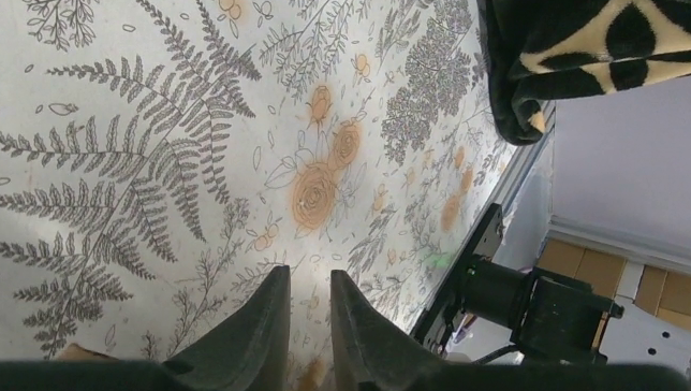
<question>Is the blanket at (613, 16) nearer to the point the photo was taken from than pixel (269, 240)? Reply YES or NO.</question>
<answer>NO</answer>
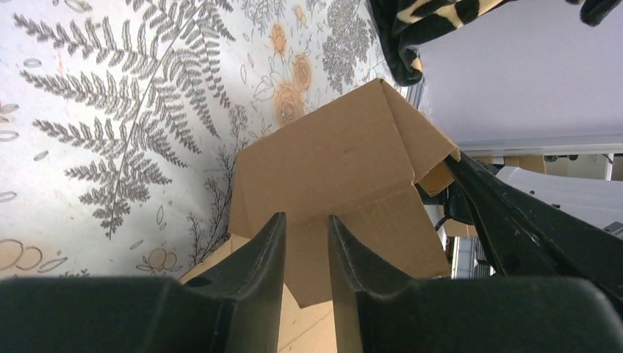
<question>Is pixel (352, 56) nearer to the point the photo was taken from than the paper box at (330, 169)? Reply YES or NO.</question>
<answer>NO</answer>
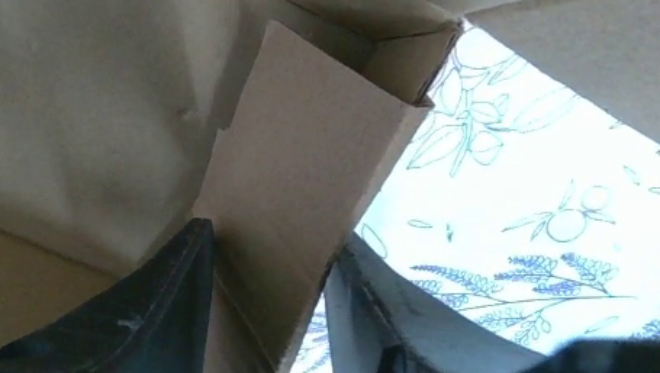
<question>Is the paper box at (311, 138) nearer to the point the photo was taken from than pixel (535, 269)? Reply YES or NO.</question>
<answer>YES</answer>
